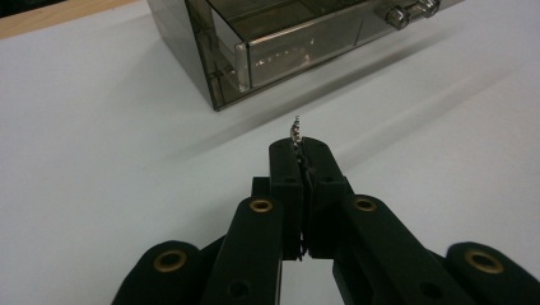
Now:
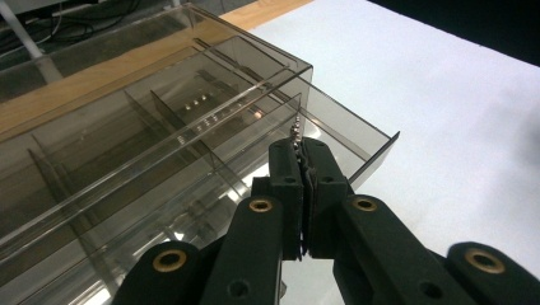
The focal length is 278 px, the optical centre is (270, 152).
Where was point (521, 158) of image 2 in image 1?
out of view
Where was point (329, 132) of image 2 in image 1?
out of view
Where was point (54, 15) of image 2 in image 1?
out of view
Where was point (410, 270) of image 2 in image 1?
on the gripper
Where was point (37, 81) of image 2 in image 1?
out of view
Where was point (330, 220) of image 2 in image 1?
on the gripper
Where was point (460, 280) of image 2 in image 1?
on the gripper
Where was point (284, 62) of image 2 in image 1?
out of view
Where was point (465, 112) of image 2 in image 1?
out of view
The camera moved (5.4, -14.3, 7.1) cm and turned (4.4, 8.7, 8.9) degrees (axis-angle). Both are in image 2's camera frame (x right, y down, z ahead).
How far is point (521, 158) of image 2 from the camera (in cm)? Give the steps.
Match in image 1: out of view, so can't triangulate
Depth by eye: about 26.7 cm
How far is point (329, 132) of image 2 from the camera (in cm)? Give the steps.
Match in image 1: out of view, so can't triangulate
Depth by eye: about 18.4 cm
